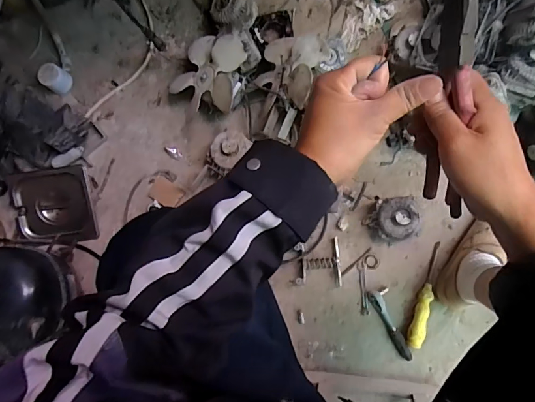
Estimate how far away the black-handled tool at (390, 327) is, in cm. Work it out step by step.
Edges: (372, 291), (406, 360)
Physical size across the line of sight ≈ 15.2 cm
Apparent size = √((406 - 372)² + (360 - 291)²) = 77 px
Focal length ≈ 390 px
Distance from the camera = focal length · physical size / apparent size = 390 · 15.2 / 77 = 77.0 cm
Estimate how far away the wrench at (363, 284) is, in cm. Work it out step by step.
Edges: (360, 261), (365, 315)
Physical size across the line of sight ≈ 10.9 cm
Apparent size = √((365 - 360)² + (315 - 261)²) = 54 px
Distance from the camera = focal length · physical size / apparent size = 390 · 10.9 / 54 = 78.7 cm
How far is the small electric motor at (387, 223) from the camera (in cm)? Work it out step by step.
Edges: (362, 220), (420, 220)
Physical size across the line of sight ≈ 11.4 cm
Apparent size = 420 - 362 = 58 px
Distance from the camera = focal length · physical size / apparent size = 390 · 11.4 / 58 = 76.7 cm
